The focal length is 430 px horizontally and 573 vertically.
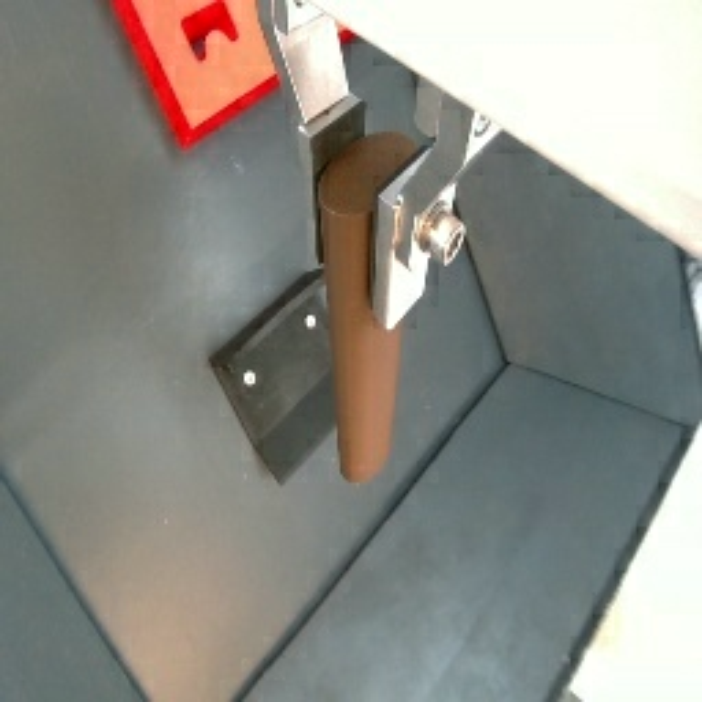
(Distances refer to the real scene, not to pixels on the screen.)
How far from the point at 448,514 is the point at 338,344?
0.370 m

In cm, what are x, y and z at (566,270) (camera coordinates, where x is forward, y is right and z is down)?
(52.0, 27.3, -7.4)

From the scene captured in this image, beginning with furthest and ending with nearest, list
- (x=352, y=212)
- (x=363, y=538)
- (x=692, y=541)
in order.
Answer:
(x=692, y=541)
(x=363, y=538)
(x=352, y=212)

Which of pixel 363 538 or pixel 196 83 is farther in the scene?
pixel 363 538

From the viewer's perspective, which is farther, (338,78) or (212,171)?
(212,171)

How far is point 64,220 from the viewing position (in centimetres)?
33.8

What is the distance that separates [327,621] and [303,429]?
0.156 meters

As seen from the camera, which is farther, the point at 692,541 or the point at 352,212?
the point at 692,541

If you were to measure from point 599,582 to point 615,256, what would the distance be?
0.915 ft

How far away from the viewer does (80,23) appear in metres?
0.341

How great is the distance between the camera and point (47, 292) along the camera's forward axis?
0.334 m

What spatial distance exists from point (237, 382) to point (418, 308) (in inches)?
8.96

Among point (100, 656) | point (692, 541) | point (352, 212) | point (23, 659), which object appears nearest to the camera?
point (352, 212)

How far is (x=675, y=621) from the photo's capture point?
0.496m

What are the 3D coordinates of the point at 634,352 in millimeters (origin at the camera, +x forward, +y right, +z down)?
(529, 364, 1)

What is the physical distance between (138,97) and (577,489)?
21.80 inches

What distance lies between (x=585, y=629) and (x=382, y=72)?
503 mm

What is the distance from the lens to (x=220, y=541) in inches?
15.92

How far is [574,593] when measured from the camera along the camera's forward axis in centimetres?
45.4

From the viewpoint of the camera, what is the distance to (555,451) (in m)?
0.525

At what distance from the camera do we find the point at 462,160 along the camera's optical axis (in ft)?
0.339

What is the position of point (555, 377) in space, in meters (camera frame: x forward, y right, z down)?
(0.571, 0.285, 0.026)

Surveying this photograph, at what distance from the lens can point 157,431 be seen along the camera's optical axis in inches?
14.79
